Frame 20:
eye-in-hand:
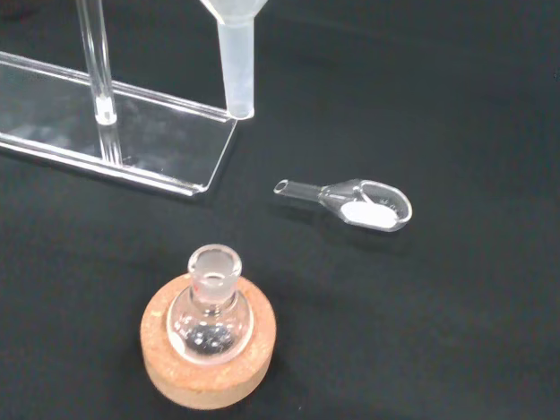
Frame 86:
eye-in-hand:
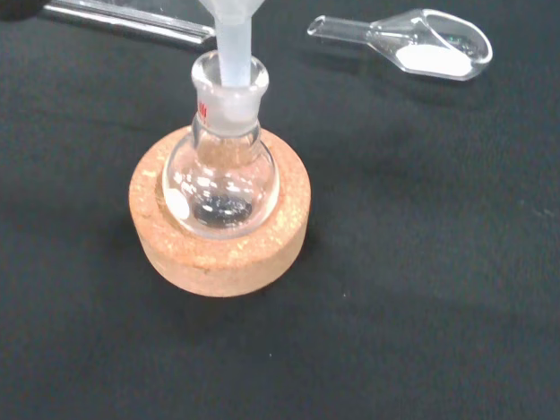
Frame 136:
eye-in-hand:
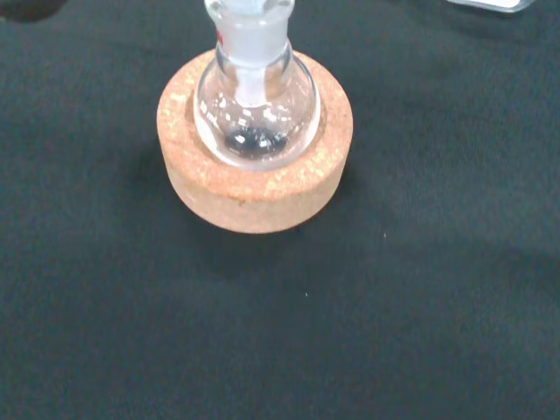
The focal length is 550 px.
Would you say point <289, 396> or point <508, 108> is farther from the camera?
point <508, 108>

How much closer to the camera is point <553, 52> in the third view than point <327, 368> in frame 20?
5.9 cm

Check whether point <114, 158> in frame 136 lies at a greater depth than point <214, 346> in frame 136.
yes

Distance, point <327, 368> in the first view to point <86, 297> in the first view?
roughly 16.1 cm

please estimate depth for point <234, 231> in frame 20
roughly 40.5 cm

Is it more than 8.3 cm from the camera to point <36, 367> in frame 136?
yes

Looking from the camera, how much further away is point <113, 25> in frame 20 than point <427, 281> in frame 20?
roughly 14.0 cm

